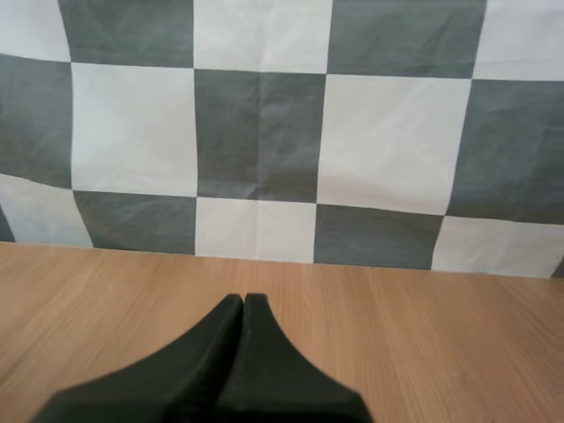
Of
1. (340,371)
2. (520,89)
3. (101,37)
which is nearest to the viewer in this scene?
(340,371)

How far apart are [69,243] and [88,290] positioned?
14.2 cm

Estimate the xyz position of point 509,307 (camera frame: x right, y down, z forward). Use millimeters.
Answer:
(256, 105, 384)

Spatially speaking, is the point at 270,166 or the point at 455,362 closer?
the point at 455,362

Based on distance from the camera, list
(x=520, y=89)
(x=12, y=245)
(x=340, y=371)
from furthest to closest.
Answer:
(x=12, y=245) → (x=520, y=89) → (x=340, y=371)

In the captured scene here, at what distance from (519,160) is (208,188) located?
36.8 centimetres

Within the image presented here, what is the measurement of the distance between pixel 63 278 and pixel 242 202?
0.226 metres

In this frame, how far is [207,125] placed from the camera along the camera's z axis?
0.417 meters

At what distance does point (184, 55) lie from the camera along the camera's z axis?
395mm

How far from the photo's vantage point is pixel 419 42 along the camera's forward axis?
361mm

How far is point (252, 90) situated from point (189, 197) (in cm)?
15.7

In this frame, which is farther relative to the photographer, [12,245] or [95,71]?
[12,245]

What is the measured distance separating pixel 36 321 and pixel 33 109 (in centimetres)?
26.4

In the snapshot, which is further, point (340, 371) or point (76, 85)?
point (76, 85)

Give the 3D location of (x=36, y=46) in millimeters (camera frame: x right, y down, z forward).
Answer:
(-294, -201, 402)

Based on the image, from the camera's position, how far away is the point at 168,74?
15.85 inches

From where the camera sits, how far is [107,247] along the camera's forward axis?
18.06 inches

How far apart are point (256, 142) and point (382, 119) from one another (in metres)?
0.150

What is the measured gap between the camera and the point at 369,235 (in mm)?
438

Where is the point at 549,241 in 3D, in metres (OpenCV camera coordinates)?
(0.325, 0.032, 0.414)

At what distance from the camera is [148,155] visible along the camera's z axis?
1.414 feet

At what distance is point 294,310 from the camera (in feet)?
1.196

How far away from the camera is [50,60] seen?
16.03 inches
